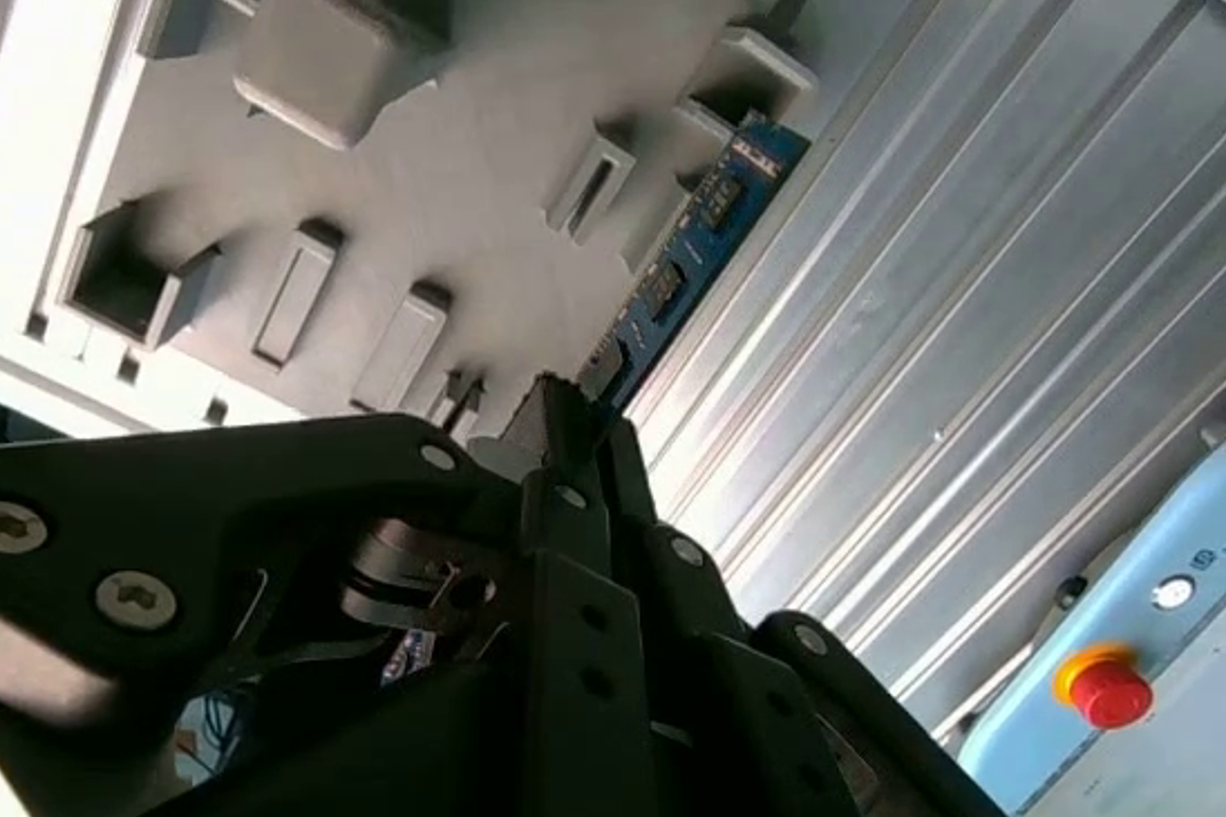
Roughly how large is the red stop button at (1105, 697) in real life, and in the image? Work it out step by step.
True span ~ 3.6 cm
Opposite edges: (1082, 650), (1121, 728)
Span in the image = sqrt((1121 - 1082)**2 + (728 - 650)**2) = 87 px
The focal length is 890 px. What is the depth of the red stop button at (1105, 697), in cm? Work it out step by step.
Distance from the camera = focal length * true span / span in the image = 890 * 3.6 / 87 = 36.8 cm
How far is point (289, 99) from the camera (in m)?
0.186
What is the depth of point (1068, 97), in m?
0.312
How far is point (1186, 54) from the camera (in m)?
0.305
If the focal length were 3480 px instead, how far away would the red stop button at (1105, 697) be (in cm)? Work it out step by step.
Distance from the camera = focal length * true span / span in the image = 3480 * 3.6 / 87 = 144.0 cm
